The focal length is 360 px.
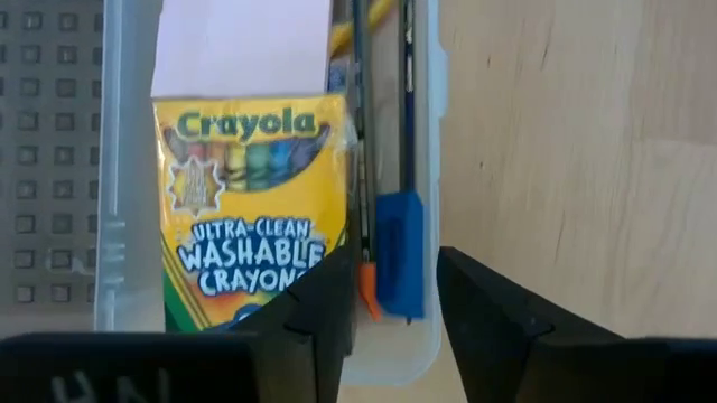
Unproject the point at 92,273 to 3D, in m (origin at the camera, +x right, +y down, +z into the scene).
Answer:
(-0.134, 0.034, 0.178)

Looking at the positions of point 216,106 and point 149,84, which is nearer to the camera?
point 216,106

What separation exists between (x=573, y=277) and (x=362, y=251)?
0.09m

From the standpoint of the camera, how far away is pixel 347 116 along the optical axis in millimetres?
136

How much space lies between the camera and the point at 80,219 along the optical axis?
18.0 centimetres

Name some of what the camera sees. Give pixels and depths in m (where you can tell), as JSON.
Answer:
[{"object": "blue eraser", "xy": [400, 256], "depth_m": 0.144}, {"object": "pink notepad", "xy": [242, 45], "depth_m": 0.154}, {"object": "crayon box", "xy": [249, 202], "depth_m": 0.133}, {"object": "clear case", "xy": [132, 246]}]

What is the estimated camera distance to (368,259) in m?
0.15

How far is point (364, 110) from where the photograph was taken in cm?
16.0

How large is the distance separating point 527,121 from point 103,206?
18.3cm

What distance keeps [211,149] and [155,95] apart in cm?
4.7

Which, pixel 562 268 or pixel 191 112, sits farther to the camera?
pixel 562 268

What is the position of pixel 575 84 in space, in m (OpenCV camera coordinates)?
(0.094, -0.053, 0.158)

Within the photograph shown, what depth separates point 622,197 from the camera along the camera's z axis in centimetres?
15.3

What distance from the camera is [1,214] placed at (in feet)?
0.61

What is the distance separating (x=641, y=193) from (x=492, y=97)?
2.94 inches

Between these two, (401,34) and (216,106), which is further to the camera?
(401,34)

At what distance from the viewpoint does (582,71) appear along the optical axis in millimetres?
158

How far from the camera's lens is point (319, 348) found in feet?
0.21
